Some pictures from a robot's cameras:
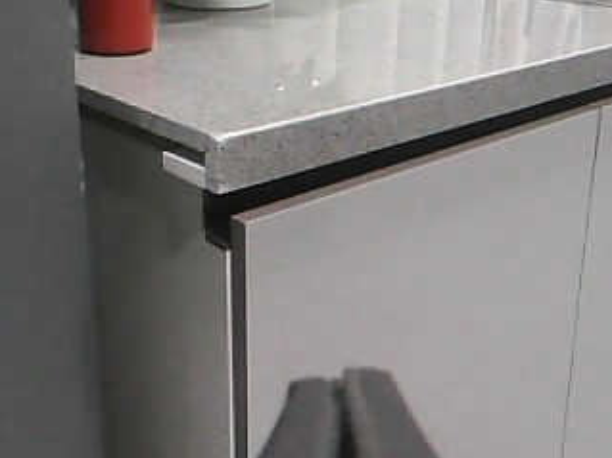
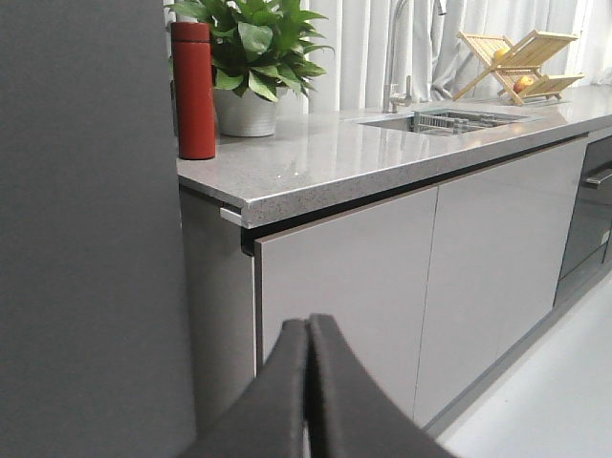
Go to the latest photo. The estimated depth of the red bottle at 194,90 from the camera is 33.8 in.
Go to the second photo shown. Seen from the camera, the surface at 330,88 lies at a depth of 65.2 in.
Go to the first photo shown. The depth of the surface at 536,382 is 44.4 in.
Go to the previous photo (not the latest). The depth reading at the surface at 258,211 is 28.9 in.
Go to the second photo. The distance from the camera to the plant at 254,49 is 39.6 in.
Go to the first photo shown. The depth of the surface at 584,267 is 44.4 in.
